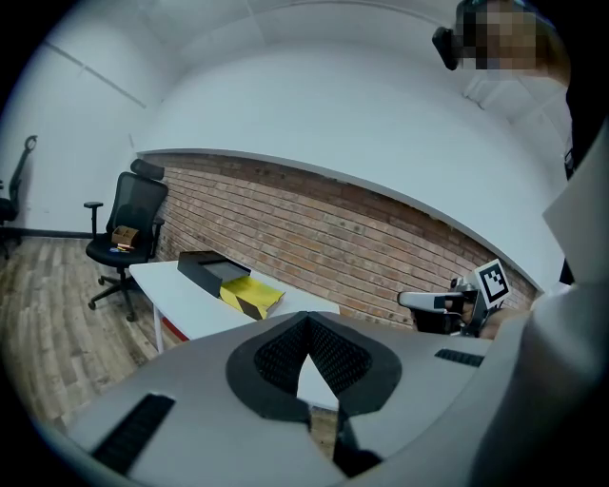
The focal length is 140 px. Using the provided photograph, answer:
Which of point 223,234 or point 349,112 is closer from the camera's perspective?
point 349,112

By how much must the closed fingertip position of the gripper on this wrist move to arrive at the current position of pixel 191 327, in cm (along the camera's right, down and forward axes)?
(-29.8, 16.3, 16.7)

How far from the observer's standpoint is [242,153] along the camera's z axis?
0.794 m

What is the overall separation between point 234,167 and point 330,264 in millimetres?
958

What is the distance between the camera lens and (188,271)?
1.548ft

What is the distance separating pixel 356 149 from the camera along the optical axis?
65.6 cm

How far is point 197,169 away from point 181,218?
44.3 centimetres

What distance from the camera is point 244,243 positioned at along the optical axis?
0.892 meters

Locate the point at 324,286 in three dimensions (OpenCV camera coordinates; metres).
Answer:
(0.105, 0.254, 0.807)

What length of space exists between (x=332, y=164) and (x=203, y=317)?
0.827m

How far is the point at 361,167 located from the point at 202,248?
1183 mm

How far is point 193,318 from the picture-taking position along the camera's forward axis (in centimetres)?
31.0

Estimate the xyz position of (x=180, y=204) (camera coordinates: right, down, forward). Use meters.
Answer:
(-1.109, -0.336, 1.011)

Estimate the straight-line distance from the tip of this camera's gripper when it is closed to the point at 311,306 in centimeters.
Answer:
60.9

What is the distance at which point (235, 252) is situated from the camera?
0.901m

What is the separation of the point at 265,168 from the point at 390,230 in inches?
34.78

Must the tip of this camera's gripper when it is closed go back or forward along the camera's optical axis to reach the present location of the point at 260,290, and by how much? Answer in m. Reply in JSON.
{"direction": "forward", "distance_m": 0.509}

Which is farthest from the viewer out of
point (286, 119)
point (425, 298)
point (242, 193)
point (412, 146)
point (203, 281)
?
point (242, 193)

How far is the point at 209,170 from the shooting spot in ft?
3.162

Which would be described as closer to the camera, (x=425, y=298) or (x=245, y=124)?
(x=425, y=298)

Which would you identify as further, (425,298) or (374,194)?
(374,194)

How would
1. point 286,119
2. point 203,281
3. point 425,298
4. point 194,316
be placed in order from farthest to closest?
point 286,119 → point 203,281 → point 194,316 → point 425,298

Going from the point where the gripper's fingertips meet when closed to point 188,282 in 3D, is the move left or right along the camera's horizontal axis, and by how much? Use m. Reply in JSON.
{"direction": "left", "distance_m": 0.457}

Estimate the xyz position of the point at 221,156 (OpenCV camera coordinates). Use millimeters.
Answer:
(-675, -692, 949)

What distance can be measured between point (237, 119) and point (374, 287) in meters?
1.444

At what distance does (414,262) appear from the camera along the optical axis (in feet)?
2.389

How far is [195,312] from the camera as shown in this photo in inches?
13.14
